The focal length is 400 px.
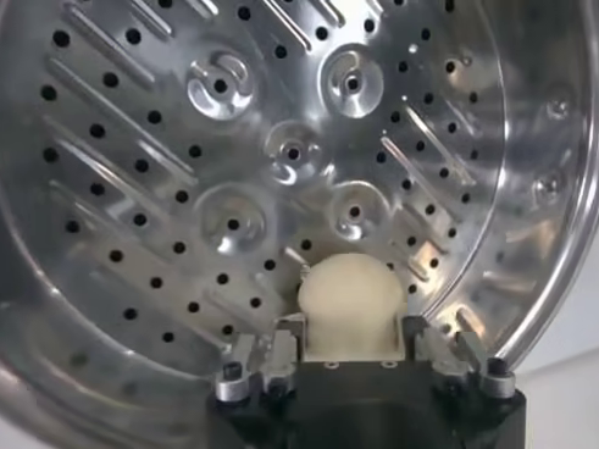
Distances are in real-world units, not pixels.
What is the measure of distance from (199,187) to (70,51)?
0.082 m

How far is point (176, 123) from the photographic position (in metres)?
0.207

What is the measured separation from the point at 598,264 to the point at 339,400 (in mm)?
520

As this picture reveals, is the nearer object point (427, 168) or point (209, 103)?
point (209, 103)

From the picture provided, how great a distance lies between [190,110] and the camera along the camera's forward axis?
0.207 m

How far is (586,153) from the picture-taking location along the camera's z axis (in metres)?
0.194

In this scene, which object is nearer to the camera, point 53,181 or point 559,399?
point 53,181

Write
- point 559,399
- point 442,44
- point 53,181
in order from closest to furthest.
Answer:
point 53,181, point 442,44, point 559,399

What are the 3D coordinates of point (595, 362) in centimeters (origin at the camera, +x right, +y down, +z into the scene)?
(40.1, 18.7, 50.4)

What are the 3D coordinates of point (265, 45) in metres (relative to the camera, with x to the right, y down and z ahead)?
(-0.017, -0.091, 0.208)

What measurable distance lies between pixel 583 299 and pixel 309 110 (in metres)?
0.493

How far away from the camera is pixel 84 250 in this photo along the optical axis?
21.1 cm

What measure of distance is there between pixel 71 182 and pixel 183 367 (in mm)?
124

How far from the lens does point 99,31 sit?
19.0 centimetres

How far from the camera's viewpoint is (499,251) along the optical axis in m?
0.239

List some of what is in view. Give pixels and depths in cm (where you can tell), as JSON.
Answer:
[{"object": "baozi", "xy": [350, 303]}, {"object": "perforated tray", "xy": [184, 183], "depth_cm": 21.5}]

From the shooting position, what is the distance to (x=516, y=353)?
22.3cm

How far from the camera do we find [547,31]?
0.644 feet
